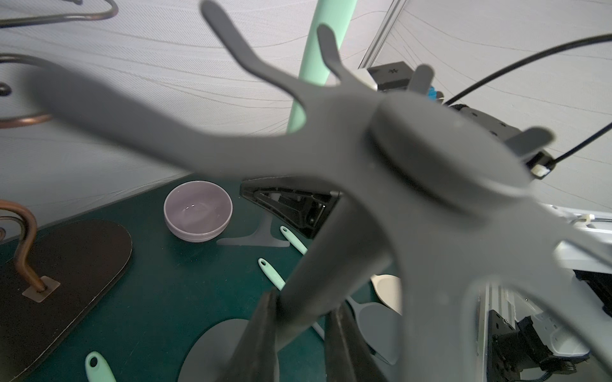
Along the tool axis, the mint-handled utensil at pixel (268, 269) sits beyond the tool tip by twenty-four centimetres.
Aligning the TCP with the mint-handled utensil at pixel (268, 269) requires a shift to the left.
